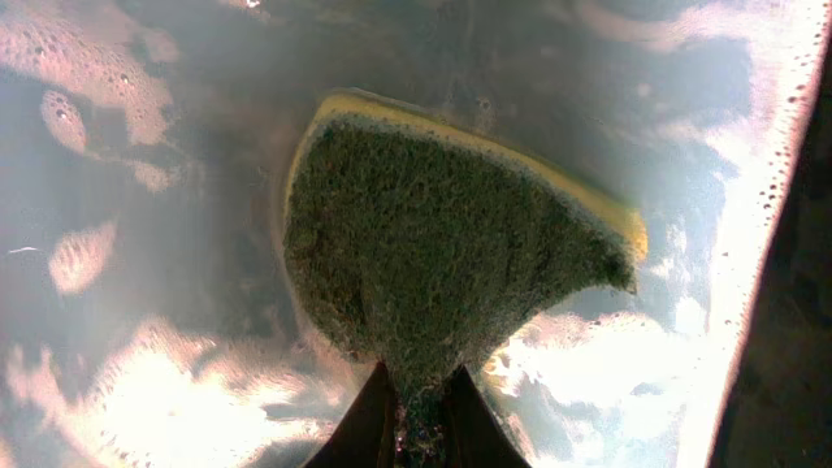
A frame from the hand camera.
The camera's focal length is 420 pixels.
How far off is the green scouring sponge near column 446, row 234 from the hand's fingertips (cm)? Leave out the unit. 3.7
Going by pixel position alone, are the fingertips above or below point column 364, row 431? above
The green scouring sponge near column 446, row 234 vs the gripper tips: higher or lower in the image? higher
